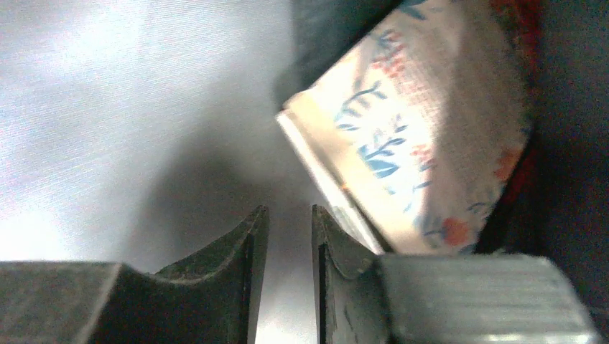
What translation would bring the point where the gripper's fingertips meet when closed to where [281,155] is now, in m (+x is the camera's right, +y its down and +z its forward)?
(-0.004, -0.028, 0.011)

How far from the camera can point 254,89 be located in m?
0.15

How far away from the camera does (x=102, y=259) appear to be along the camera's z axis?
0.11m

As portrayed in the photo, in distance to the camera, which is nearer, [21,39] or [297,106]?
[21,39]

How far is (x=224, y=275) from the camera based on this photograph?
68 mm

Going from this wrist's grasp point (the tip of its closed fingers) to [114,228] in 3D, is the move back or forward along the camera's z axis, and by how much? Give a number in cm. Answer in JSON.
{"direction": "back", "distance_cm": 3.5}

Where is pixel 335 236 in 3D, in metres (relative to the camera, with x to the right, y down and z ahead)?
(0.010, 0.020, 0.099)

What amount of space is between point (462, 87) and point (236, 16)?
0.436 feet

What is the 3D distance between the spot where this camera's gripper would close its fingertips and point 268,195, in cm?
1.4

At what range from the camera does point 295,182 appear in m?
0.17

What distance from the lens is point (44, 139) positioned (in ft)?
0.34

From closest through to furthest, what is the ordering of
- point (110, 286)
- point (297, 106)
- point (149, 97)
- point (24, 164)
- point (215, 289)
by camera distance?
point (110, 286)
point (215, 289)
point (24, 164)
point (149, 97)
point (297, 106)

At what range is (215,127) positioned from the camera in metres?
0.14

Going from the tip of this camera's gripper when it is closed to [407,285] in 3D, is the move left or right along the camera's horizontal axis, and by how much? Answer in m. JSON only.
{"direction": "right", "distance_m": 0.019}

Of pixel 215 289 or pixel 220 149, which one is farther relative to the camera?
pixel 220 149

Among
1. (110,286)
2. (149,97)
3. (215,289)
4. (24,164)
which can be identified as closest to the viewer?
(110,286)

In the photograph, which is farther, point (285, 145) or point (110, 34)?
point (285, 145)

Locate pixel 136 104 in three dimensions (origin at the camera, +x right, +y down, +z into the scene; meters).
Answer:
(-0.065, -0.027, 0.119)

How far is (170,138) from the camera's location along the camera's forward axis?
126 millimetres

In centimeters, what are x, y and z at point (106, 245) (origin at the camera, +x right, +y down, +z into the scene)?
(-7.2, 2.6, 11.3)

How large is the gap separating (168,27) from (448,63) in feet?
0.49

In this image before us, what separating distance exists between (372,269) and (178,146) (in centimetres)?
11.1

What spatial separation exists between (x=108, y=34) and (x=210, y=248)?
9.1 cm

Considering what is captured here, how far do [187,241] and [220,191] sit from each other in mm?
25

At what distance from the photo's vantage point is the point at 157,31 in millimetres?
127

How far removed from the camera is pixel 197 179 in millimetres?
133
